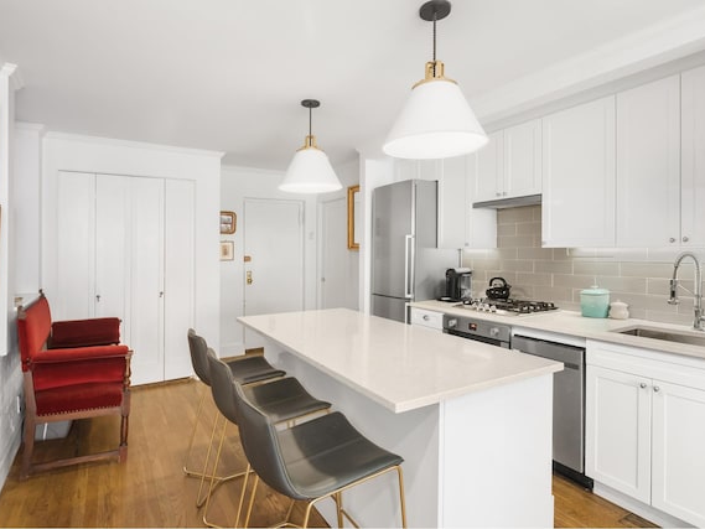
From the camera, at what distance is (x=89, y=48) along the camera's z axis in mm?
2263

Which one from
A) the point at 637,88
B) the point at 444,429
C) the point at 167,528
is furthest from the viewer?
the point at 637,88

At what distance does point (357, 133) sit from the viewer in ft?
12.6

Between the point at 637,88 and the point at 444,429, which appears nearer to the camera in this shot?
the point at 444,429

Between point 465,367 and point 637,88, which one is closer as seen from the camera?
point 465,367

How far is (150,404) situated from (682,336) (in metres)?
4.00

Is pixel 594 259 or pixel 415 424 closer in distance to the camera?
pixel 415 424

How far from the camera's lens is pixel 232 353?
5.38 metres

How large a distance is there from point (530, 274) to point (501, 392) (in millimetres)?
2013

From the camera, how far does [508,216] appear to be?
347cm

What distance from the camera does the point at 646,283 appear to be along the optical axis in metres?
2.64

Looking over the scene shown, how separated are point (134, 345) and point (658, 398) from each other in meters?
4.27

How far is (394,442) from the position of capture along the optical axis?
1662 mm

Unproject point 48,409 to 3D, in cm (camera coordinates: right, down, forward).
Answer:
(-188, 90, 252)

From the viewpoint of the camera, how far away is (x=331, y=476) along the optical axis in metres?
1.38

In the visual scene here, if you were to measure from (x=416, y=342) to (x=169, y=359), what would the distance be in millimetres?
3240

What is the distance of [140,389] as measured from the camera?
4101 millimetres

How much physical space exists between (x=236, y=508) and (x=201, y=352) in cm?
87

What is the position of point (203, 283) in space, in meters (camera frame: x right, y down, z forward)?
(-1.64, 0.20, 4.51)

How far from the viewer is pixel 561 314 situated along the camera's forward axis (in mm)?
2955

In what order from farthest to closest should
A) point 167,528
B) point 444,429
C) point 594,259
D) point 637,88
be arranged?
1. point 594,259
2. point 637,88
3. point 167,528
4. point 444,429

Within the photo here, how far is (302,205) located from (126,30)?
12.4ft

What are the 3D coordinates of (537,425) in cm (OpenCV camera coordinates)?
(74, 65, 167)
